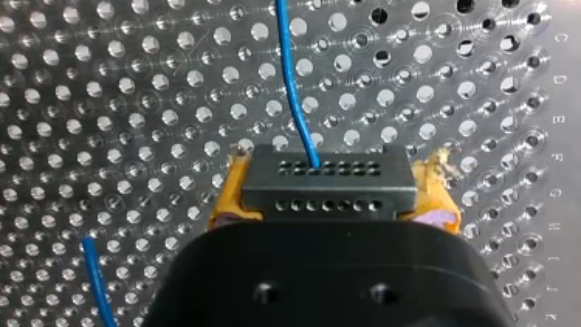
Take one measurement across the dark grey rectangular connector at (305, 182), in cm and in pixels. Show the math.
True size ~ 4.4 cm
Endpoints: (244, 182), (414, 182)
Apparent size = 414 - 244 = 170 px
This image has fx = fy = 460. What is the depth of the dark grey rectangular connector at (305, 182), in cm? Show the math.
Depth = focal length * true size / apparent size = 460 * 4.4 / 170 = 11.9 cm
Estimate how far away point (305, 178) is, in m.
0.12
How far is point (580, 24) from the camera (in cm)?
21.2
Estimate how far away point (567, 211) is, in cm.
24.6
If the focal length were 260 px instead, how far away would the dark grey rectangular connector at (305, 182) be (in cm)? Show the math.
Depth = focal length * true size / apparent size = 260 * 4.4 / 170 = 6.7 cm
